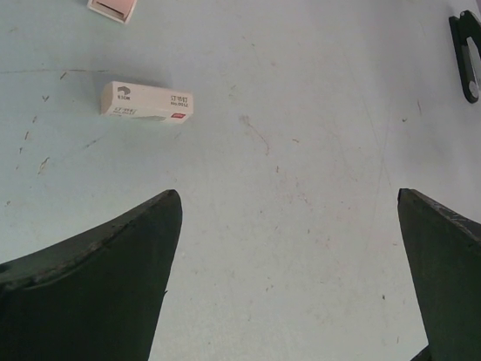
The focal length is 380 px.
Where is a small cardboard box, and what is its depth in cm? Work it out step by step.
Pixel: (130, 99)
Edges: (101, 96), (192, 109)
Size in the image = √((192 − 101)² + (109 − 96)²) = 92 px
Real size ≈ 5.8 cm
Distance from the camera = focal length × real size / size in the image = 380 × 5.8 / 92 = 24.0 cm
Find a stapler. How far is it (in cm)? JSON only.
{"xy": [477, 49], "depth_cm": 60.2}
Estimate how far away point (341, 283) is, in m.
0.35
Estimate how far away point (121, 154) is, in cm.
25.4
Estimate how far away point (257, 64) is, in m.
0.35
